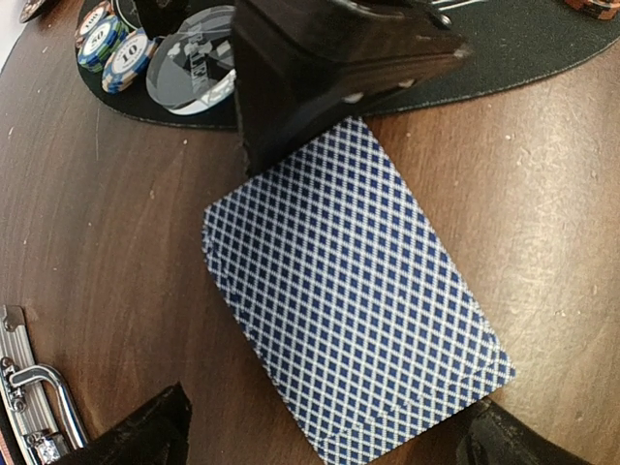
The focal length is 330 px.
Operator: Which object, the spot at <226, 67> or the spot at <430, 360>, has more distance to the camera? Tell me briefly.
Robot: The spot at <226, 67>, I'd say.
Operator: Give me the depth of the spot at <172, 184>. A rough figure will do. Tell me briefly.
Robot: Approximately 5 in.
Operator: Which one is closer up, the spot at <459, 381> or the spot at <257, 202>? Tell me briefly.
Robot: The spot at <459, 381> is in front.
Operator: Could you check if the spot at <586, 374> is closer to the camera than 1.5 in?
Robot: No
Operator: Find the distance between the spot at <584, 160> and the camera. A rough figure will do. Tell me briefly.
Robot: It's about 4 in away.
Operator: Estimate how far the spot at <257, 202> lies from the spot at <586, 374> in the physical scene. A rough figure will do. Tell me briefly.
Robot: Roughly 5 in.
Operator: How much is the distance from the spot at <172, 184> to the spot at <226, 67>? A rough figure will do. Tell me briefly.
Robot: 2 in
